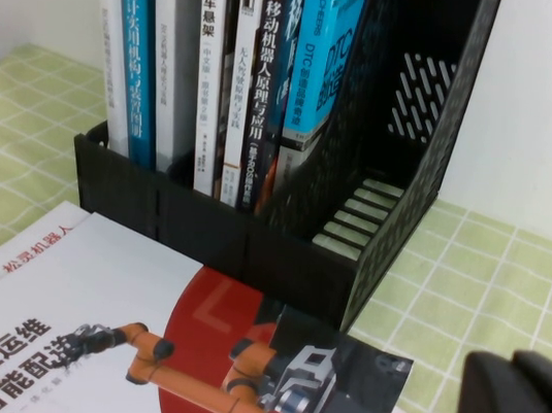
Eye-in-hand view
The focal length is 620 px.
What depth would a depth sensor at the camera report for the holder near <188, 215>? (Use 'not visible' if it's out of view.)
It's about 18.3 inches away.
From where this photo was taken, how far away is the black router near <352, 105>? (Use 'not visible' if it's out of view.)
not visible
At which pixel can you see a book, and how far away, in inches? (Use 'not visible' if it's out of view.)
<135, 370>, 15.7 inches
